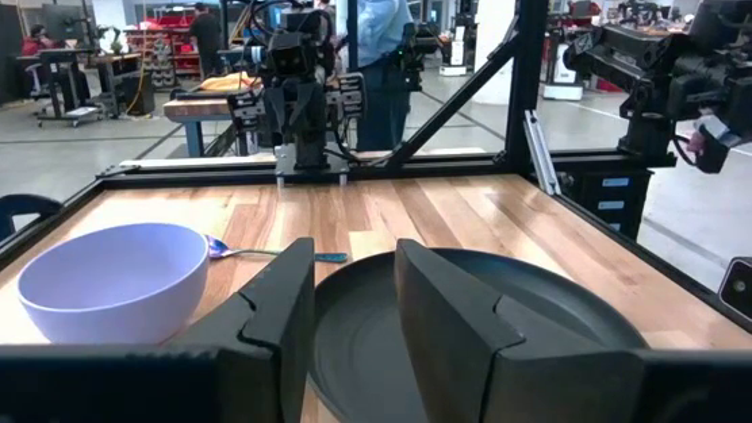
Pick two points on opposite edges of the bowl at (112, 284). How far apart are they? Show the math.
Actual size ≈ 14.7 cm
Edges: (18, 283), (204, 283)
Size in the image = 204 - 18 = 186 px
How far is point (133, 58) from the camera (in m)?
4.898
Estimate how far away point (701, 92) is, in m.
0.634
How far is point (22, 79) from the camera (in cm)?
496.4
